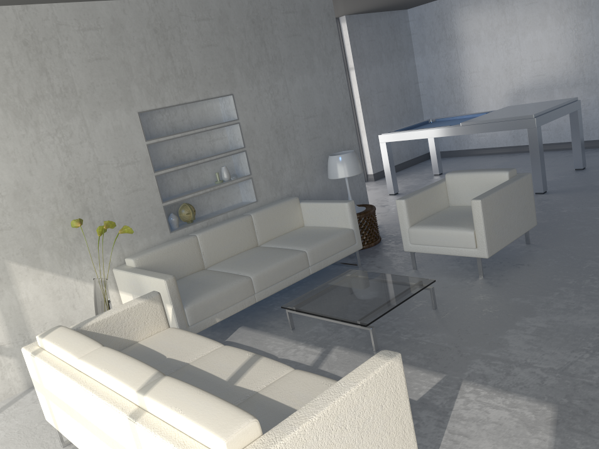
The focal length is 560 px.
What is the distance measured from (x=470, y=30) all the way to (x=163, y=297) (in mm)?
6865

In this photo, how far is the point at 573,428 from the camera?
7.62ft

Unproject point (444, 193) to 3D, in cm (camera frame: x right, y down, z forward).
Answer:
(123, -26, 475)

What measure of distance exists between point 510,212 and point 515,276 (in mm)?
507

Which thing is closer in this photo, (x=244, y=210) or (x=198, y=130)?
(x=198, y=130)

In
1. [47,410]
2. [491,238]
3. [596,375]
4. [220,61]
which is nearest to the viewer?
[596,375]

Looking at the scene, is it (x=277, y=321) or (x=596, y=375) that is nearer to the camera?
(x=596, y=375)

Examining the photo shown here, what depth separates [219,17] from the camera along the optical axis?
4775 millimetres

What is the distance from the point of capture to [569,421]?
7.77 ft

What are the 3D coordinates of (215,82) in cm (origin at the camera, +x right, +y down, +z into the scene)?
(-72, -122, 477)

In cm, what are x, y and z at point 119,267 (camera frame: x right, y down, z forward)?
(-134, 32, 415)

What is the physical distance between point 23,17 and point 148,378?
2862 mm

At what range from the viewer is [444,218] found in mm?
4408

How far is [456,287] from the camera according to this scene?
401cm

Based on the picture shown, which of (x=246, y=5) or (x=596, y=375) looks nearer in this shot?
(x=596, y=375)

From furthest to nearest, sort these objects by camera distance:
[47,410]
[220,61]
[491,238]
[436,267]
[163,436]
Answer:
[220,61]
[436,267]
[491,238]
[47,410]
[163,436]

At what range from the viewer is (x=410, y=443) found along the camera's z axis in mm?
2080

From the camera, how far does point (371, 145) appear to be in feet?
28.4

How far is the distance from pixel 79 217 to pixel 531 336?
3.11 metres

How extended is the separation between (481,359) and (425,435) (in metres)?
0.70

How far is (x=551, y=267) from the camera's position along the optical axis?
4.00 m

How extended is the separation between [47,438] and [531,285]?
3.16 metres

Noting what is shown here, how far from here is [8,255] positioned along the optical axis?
3.72m
